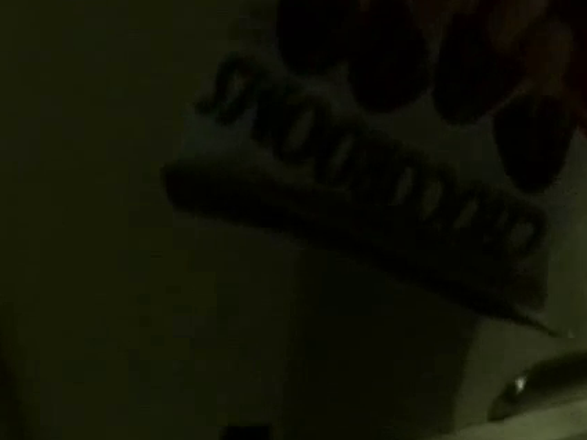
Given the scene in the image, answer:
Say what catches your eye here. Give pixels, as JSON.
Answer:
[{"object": "packet", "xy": [420, 93]}]

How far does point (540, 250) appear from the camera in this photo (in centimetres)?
23.4

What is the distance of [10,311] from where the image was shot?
0.75m

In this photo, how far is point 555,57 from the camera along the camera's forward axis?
21.0cm

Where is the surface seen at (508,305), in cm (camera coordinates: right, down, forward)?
(5.2, 2.1, 24.0)

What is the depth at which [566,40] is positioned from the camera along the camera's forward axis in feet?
0.69

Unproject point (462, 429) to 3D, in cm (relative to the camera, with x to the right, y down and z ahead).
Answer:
(5.1, 6.4, 30.1)

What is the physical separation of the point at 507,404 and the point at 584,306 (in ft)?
0.12

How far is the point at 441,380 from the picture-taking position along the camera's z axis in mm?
287

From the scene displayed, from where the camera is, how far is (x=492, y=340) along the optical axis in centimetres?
28.6

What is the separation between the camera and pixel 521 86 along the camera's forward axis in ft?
0.69

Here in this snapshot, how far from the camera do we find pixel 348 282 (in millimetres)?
254
